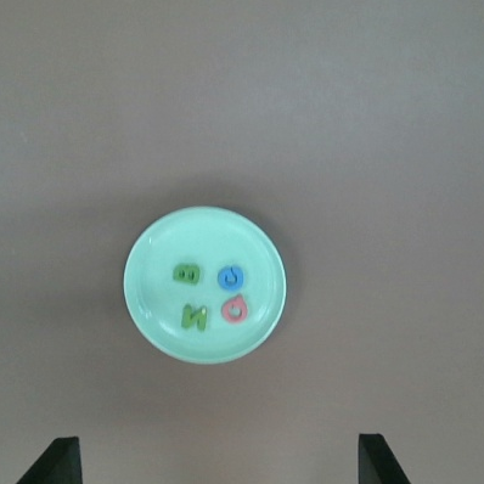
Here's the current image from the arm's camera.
How far away does the green plate at <203, 275> sit from the point where this was shot (centimetres)? Tell me briefly. 59.3 cm.
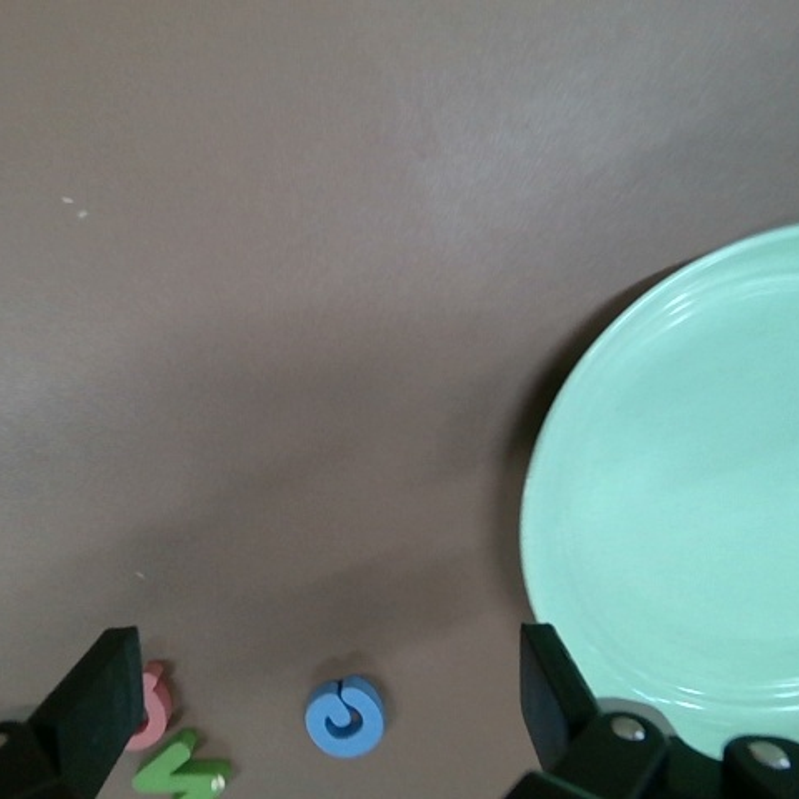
How far away does the green plate at <711, 515> sit from the point where this was shot (centimetres)? Tell me briefly. 24.1 cm.
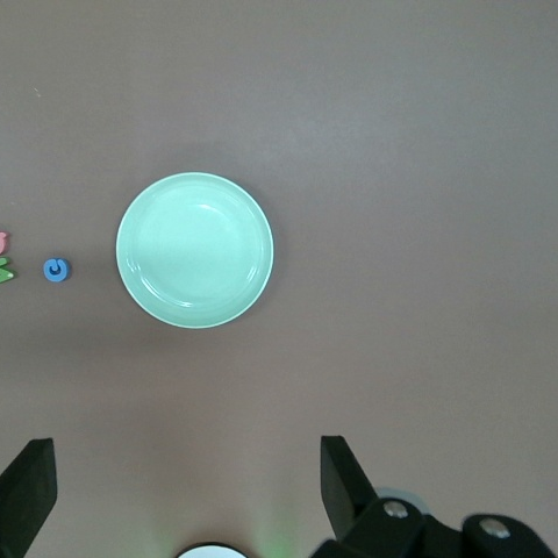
How far away does the green plate at <195, 249> sit from the point where this was shot (centimetres)? Tell me briefly. 58.7 cm.
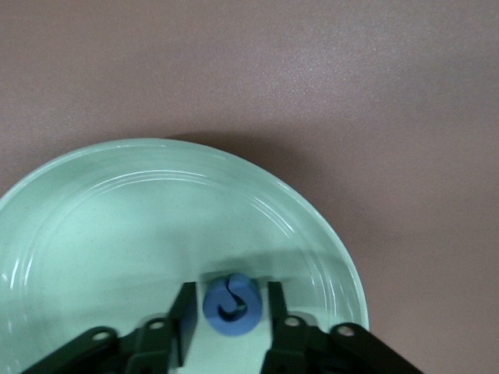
How far away does the green plate at <120, 221> sit from the point where this was shot (centimetres)? Tell me briefly. 15.5 cm.
